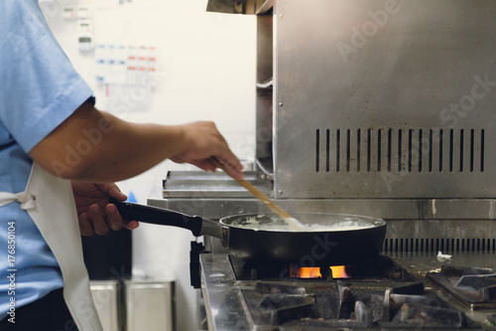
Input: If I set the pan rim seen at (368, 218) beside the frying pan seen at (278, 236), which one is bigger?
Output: Comparing the pan rim seen at (368, 218) and the frying pan seen at (278, 236), the one that measures more along its longest axis is the frying pan.
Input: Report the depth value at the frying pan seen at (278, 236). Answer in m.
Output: Judging by eye, the frying pan seen at (278, 236) is 1.24 metres from the camera.
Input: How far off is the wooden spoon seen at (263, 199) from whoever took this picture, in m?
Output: Looking through the camera, the wooden spoon seen at (263, 199) is about 1.36 metres away.
